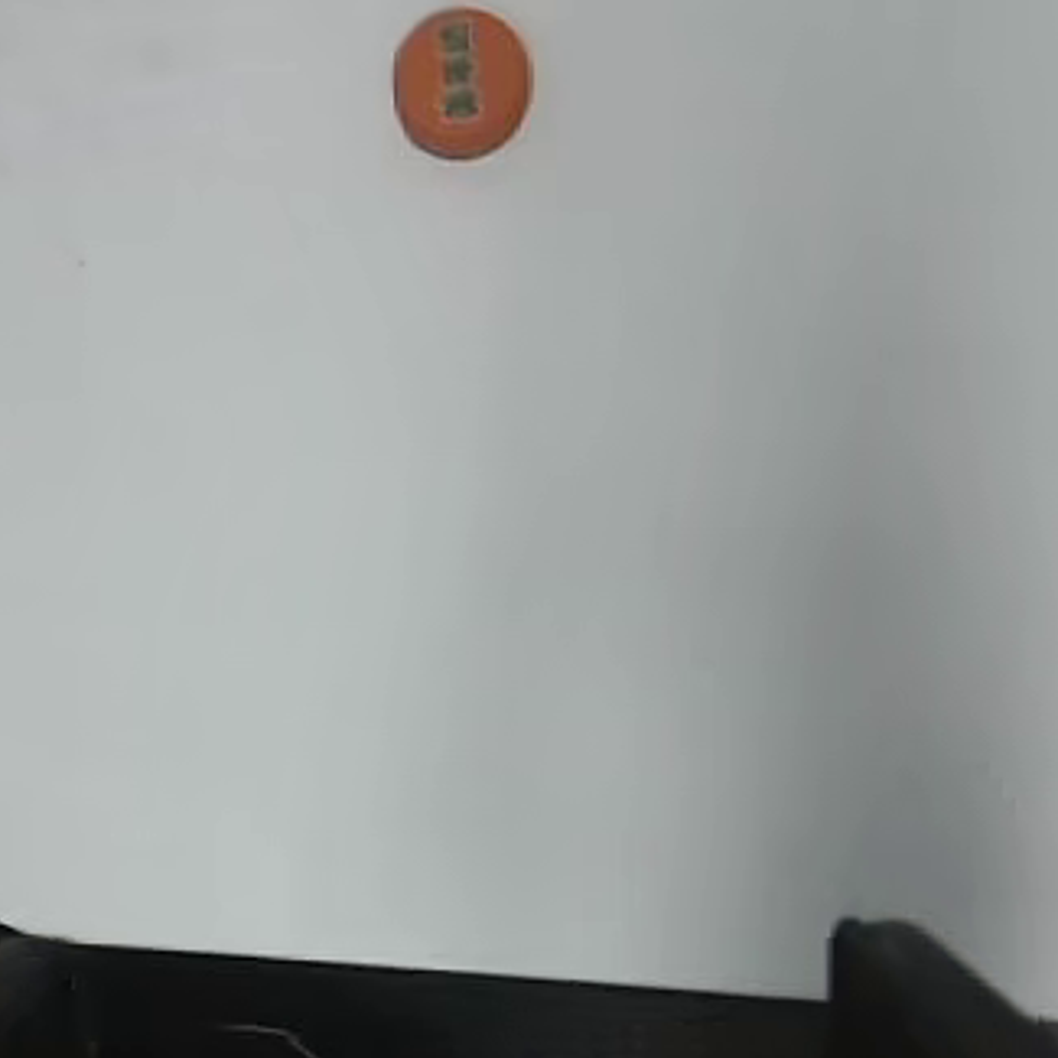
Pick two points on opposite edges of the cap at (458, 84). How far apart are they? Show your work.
Actual span ~ 2.9 cm
Opposite edges: (395, 84), (532, 84)
Span in pixels = 532 - 395 = 137 px
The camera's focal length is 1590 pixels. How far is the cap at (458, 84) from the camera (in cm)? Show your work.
Distance = focal length * actual span / span in pixels = 1590 * 2.9 / 137 = 33.7 cm
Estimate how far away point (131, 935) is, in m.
0.34
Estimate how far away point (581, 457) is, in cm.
34.4
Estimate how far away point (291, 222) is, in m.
0.35
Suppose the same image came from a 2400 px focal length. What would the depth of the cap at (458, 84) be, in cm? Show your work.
Distance = focal length * actual span / span in pixels = 2400 * 2.9 / 137 = 50.8 cm
